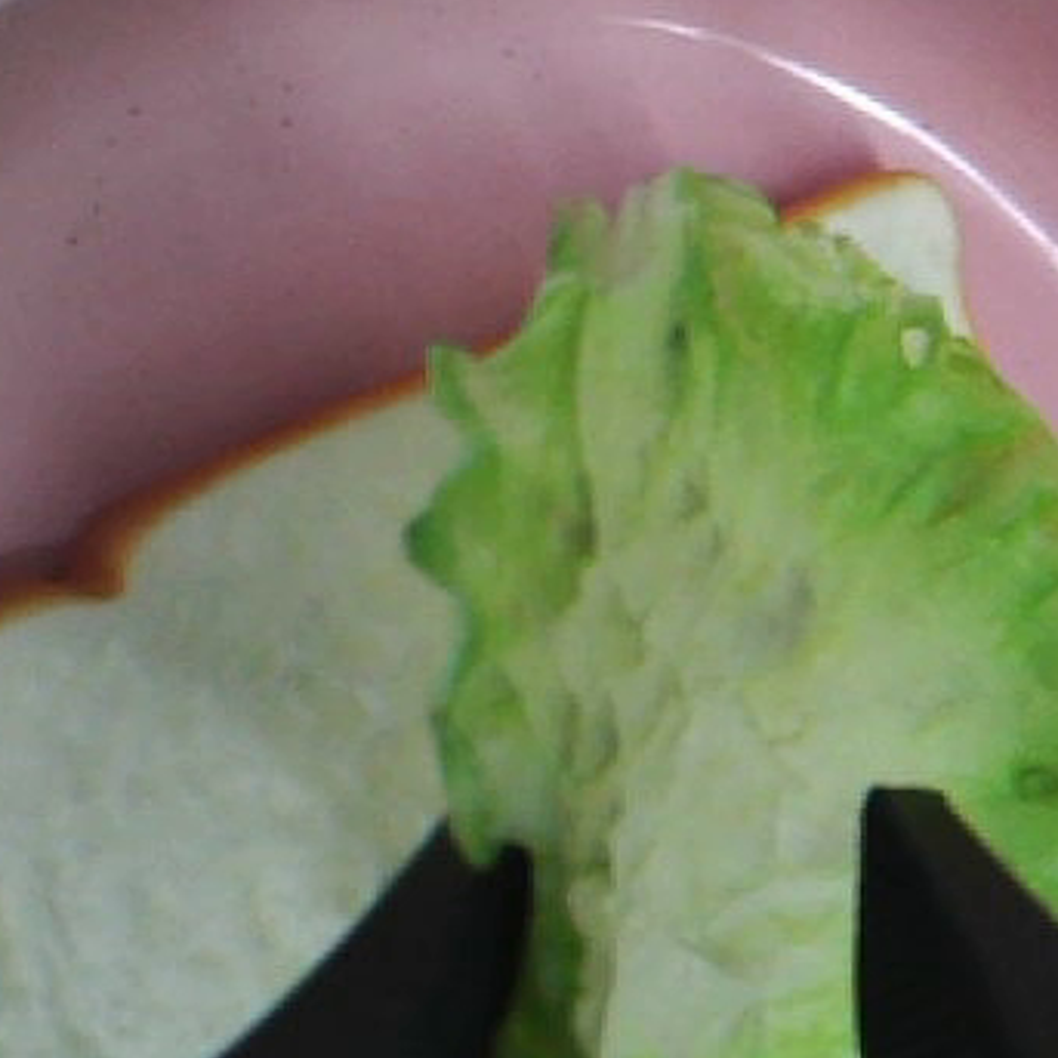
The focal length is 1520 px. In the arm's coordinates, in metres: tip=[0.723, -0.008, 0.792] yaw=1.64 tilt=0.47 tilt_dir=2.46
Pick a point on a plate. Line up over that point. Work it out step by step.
Plate: pixel (177, 183)
Where the gripper would land: (518, 766)
Offset right in the image ≈ -0.037 m
Offset up in the image ≈ 0.062 m
Image right, in the arm's axes = (cos(yaw), sin(yaw)) = (cos(1.64), sin(1.64)) = (-0.069, 0.998)
Image up, in the arm's axes = (-sin(yaw), cos(yaw)) = (-0.998, -0.069)
Move = offset right × image right + offset up × image up = -0.037 × (-0.069, 0.998) + 0.062 × (-0.998, -0.069) = (-0.059, -0.041) m
Goal = tip + move = (0.723, -0.008) + (-0.059, -0.041) = (0.664, -0.049) m
Length of the move = √((-0.059)² + (-0.041)²) = 0.072 m
Already lined up (within 0.02 m)? 0.072 ≥ 0.02, so no
